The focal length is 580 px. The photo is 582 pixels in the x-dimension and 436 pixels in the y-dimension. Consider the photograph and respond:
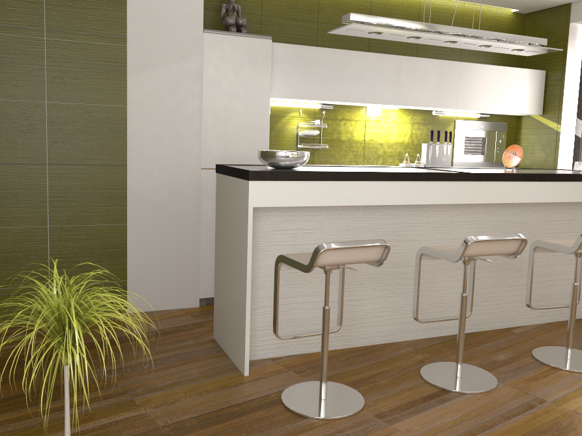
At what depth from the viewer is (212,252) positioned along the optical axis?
175 inches

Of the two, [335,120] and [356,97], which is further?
[335,120]

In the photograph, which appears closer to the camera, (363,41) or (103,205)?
(103,205)

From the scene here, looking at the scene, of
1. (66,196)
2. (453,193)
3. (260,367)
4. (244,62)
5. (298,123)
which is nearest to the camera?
(260,367)

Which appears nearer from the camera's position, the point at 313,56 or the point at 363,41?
the point at 313,56

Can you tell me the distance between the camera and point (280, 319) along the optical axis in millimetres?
3471

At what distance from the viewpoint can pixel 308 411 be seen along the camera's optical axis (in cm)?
279

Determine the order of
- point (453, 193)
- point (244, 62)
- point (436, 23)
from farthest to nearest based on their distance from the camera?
point (436, 23), point (244, 62), point (453, 193)

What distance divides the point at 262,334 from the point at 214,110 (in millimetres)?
1771

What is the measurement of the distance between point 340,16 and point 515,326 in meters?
2.98

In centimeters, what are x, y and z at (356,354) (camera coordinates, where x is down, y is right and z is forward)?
(84, 40, 357)

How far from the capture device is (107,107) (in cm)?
400

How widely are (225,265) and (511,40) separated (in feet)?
8.14

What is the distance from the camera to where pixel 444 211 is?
12.6ft

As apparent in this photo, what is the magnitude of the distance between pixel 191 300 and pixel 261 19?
238 cm

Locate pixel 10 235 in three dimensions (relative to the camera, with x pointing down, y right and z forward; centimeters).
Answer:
(11, -187, 388)

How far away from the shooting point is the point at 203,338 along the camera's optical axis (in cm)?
377

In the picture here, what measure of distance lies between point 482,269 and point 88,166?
2826 millimetres

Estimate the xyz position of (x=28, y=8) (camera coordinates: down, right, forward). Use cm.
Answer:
(-136, -170, 373)

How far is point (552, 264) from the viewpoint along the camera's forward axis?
14.0 ft

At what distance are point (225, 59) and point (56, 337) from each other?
290 centimetres

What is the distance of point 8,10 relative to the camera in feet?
12.1

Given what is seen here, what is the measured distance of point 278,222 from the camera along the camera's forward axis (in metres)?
3.38
